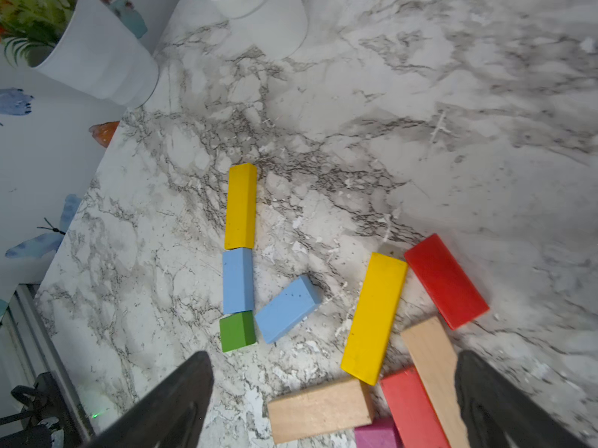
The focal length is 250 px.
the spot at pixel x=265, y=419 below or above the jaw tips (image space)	below
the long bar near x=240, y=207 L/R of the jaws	left
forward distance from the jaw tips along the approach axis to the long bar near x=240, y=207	0.193 m
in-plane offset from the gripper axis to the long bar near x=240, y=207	0.097 m to the left / 0.021 m down
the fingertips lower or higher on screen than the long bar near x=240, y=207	lower
